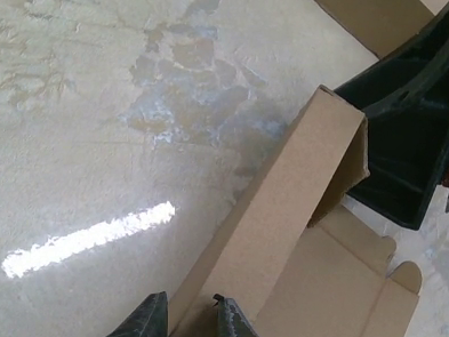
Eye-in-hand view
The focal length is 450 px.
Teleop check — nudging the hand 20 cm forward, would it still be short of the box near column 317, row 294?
No

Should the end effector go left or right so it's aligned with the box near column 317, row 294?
Right

